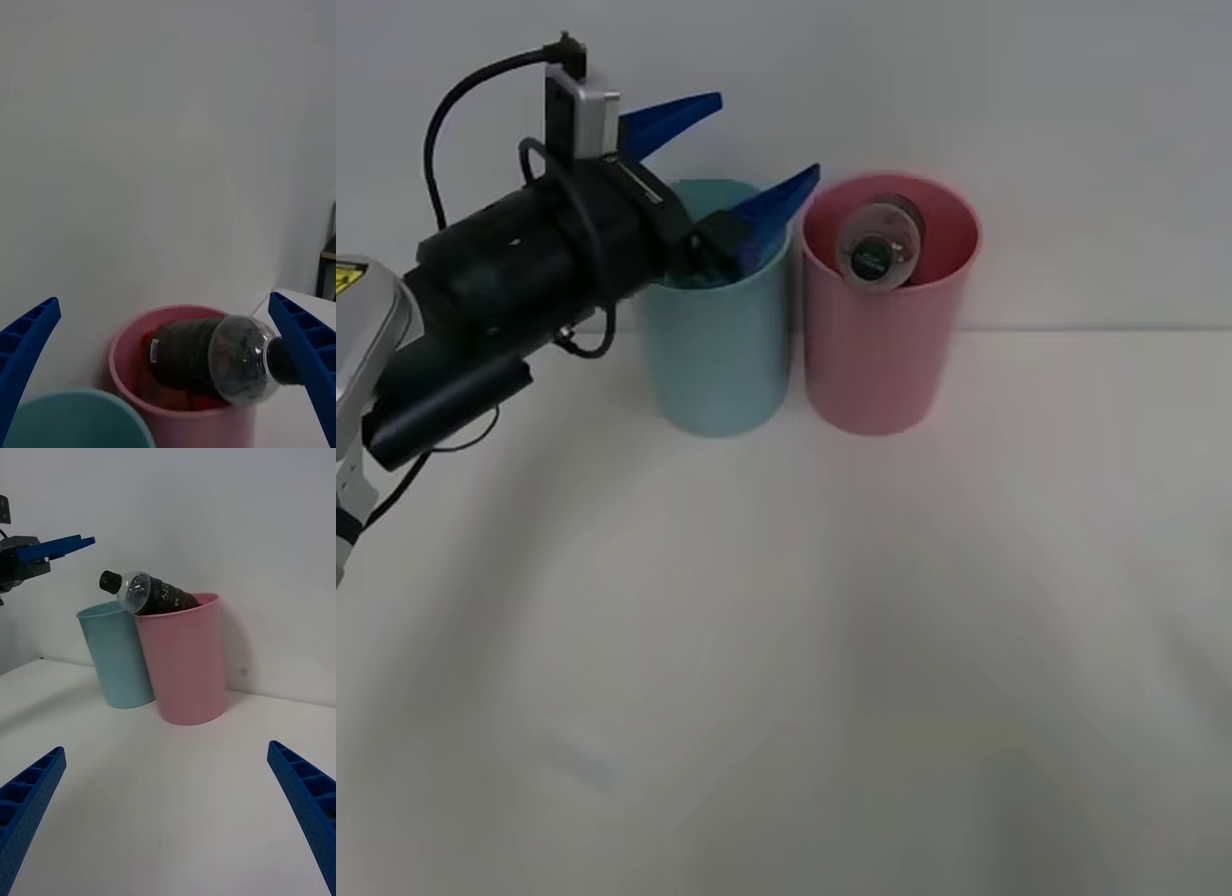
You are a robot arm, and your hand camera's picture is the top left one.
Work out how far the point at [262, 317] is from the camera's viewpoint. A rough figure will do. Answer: Roughly 714 mm.
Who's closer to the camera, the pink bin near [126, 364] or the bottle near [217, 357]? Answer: The bottle.
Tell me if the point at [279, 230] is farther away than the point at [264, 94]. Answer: Yes.
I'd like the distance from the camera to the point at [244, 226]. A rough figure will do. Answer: Roughly 589 mm.
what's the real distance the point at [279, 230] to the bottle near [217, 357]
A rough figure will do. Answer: Roughly 630 mm.
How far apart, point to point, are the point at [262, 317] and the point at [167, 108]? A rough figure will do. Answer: Roughly 588 mm.
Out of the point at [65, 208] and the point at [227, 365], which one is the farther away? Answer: The point at [65, 208].
